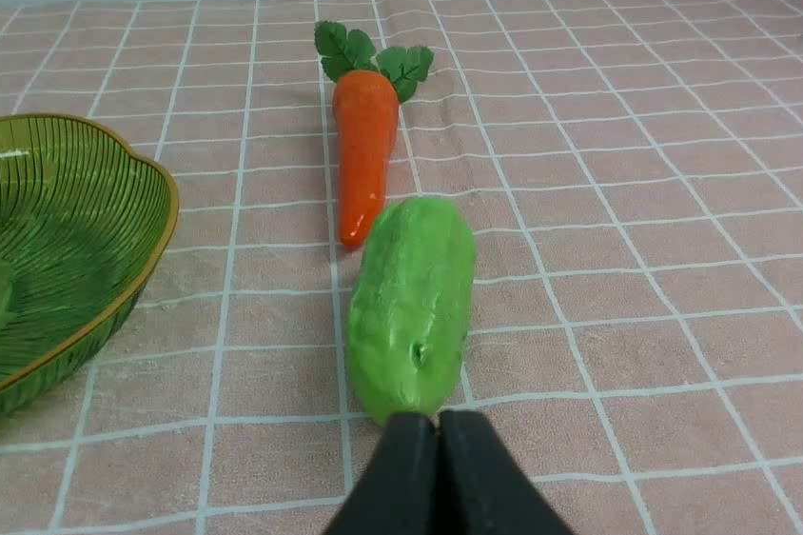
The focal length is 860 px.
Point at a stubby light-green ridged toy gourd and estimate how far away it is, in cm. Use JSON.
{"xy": [409, 314], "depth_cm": 30.9}
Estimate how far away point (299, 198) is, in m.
0.460
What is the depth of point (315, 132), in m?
0.525
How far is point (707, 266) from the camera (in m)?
0.408
